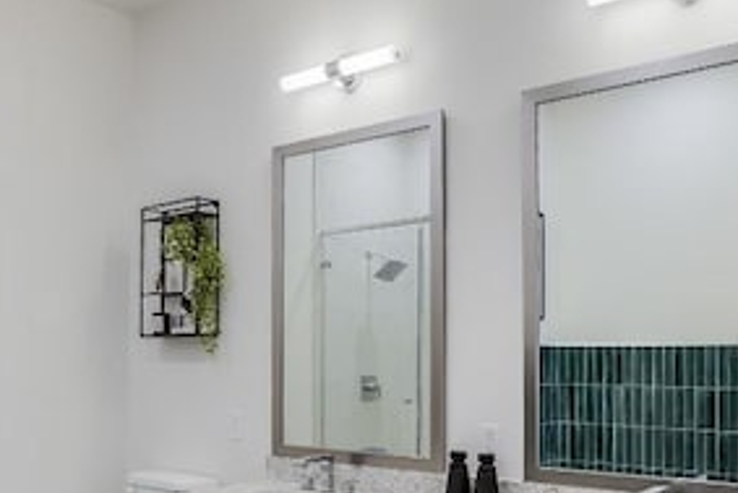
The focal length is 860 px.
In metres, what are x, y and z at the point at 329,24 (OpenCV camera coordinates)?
(-0.16, -0.83, 3.46)

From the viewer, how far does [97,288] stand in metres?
3.94

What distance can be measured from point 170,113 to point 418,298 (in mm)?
1647

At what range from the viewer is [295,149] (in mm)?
3462

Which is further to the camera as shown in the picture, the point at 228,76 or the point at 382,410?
the point at 228,76

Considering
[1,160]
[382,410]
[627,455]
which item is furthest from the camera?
[1,160]

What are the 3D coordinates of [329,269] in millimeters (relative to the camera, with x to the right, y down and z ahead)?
(-154, 98, 3317)

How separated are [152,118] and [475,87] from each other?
1753 mm

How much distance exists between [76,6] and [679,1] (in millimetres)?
2634

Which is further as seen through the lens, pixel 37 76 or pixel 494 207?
pixel 37 76

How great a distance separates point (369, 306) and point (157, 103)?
1.59 m

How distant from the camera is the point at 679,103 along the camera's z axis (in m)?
2.56

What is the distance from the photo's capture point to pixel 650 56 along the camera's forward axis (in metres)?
2.62

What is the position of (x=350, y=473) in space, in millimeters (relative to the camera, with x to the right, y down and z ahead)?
(-70, 842, 3111)

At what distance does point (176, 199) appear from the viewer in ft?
12.8

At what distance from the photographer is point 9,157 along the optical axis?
3.66 metres

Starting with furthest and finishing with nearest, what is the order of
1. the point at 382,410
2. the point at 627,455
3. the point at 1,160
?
the point at 1,160
the point at 382,410
the point at 627,455

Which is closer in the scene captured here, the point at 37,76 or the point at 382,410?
the point at 382,410

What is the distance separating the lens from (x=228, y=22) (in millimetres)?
3820

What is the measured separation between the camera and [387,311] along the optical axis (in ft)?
10.3

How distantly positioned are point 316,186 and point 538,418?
128 cm

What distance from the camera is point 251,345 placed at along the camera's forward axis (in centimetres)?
353

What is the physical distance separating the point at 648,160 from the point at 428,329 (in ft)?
2.91
